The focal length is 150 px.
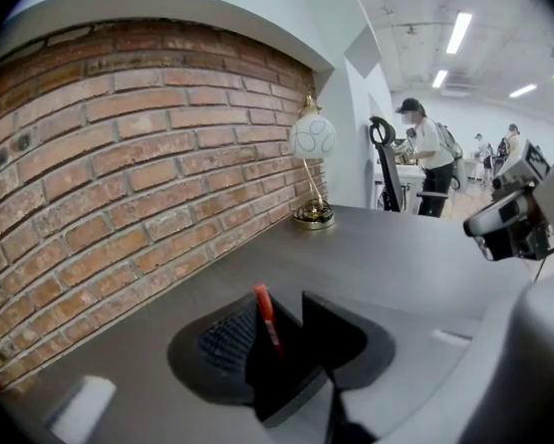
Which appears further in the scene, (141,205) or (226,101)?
(226,101)

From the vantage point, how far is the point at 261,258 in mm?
391

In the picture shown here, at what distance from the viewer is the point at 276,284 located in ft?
0.993

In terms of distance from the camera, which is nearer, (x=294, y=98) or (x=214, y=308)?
(x=214, y=308)

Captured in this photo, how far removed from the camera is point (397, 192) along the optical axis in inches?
26.69

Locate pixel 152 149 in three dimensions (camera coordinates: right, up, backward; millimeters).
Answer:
(-274, 158, -258)

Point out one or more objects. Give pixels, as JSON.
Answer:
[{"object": "marker", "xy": [267, 319]}, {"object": "holder", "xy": [290, 391]}]

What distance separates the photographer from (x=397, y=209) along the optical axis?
0.637 metres

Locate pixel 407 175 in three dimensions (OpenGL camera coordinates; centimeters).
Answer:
(107.3, 38.2, -97.1)

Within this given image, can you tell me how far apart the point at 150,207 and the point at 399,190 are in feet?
3.814

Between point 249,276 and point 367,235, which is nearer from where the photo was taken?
point 249,276

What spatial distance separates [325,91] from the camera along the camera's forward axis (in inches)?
23.84

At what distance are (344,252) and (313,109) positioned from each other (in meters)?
0.381

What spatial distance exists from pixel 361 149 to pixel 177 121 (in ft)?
2.672

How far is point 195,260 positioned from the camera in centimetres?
37.3

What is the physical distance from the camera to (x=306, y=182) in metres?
0.690

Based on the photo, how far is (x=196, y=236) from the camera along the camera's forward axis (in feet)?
1.208

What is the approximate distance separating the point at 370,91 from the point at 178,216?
5.632ft
